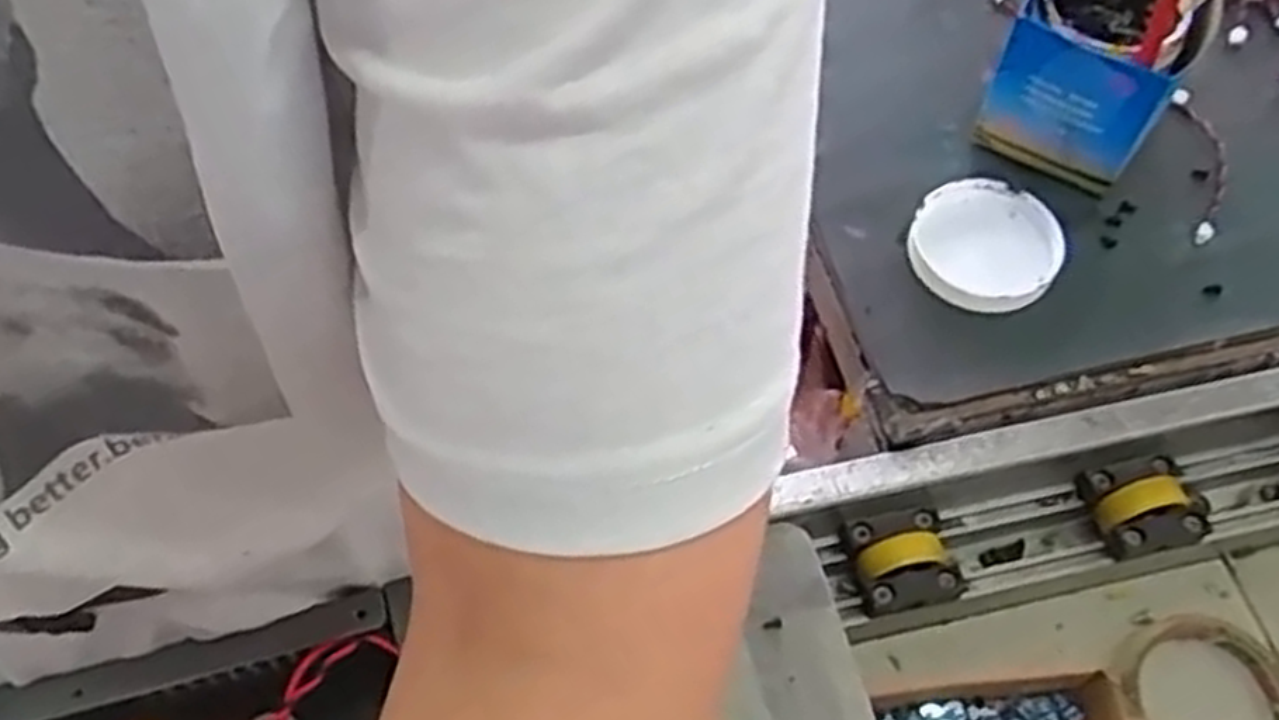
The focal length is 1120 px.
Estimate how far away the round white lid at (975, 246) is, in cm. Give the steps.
Edge pixels: (904, 246), (1066, 246)
Actual span ≈ 9.7 cm
Apparent span = 1066 - 904 = 162 px
Depth = focal length · actual span / apparent span = 1120 · 9.7 / 162 = 67.1 cm
